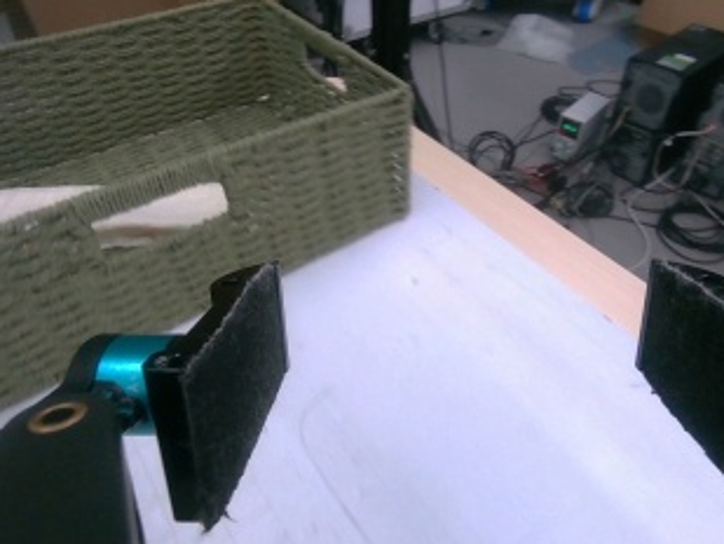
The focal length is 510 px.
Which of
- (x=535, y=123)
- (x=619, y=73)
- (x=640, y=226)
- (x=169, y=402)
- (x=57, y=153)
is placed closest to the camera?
(x=169, y=402)

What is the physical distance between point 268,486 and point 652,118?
1.512 metres

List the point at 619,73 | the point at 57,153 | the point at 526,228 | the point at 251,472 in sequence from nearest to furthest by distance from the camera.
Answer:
1. the point at 251,472
2. the point at 526,228
3. the point at 57,153
4. the point at 619,73

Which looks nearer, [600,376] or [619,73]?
[600,376]

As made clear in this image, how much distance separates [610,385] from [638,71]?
4.465 feet

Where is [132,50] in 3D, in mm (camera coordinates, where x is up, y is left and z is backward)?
(207, 213, -496)

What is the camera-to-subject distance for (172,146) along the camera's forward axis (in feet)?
1.772

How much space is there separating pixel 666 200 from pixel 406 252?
4.606 ft

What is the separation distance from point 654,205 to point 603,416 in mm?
1406

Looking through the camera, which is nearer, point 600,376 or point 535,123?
point 600,376

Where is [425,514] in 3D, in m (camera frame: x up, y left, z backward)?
(-0.135, -0.036, -0.280)

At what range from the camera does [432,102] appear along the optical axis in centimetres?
198.8

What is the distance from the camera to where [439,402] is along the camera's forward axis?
0.327 m

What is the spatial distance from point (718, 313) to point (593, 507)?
0.814ft

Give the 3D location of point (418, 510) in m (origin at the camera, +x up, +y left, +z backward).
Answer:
(-0.133, -0.032, -0.281)

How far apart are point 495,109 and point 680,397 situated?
201.9cm

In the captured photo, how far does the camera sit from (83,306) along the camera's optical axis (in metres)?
0.332

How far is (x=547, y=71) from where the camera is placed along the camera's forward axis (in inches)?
84.21

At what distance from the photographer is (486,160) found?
1.676 metres

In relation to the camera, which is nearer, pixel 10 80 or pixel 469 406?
pixel 469 406

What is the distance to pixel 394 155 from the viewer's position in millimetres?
406

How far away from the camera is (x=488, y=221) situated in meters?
0.465

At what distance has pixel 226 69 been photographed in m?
0.556
